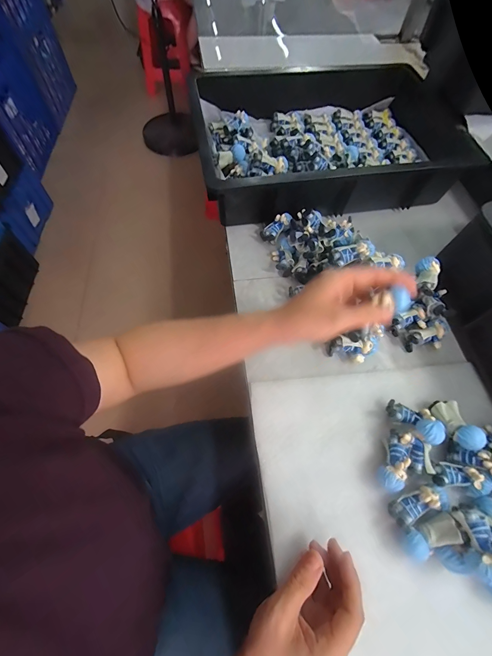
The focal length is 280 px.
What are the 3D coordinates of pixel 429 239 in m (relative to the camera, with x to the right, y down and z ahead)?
(0.325, -0.154, 0.508)

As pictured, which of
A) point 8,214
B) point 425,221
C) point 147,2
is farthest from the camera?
point 147,2

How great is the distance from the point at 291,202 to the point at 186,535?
650 mm

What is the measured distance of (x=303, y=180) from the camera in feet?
1.392

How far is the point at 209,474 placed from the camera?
496 mm

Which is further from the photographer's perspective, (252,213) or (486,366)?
(252,213)

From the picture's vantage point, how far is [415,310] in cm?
40.2

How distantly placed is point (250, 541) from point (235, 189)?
2.201 ft

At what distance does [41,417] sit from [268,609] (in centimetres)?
23.7

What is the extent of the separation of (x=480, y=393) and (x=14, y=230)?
5.772 feet

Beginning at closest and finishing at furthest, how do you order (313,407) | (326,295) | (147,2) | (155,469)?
(326,295), (313,407), (155,469), (147,2)

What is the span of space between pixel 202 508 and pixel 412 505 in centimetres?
34.9

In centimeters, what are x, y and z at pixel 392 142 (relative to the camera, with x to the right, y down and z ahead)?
(29.7, -37.3, 58.7)

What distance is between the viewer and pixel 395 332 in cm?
40.2

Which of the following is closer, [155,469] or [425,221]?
[155,469]

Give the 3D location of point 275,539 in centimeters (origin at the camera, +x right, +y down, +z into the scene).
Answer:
(3.0, 22.2, 28.2)

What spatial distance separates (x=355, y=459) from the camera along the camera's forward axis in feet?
1.067

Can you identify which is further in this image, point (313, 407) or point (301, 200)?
point (301, 200)

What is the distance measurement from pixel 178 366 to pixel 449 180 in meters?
0.541

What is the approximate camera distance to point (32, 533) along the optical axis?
0.504 ft

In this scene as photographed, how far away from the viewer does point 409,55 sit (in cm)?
91.8

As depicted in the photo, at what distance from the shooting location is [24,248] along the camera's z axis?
1294mm

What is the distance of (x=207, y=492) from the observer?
48.7 cm
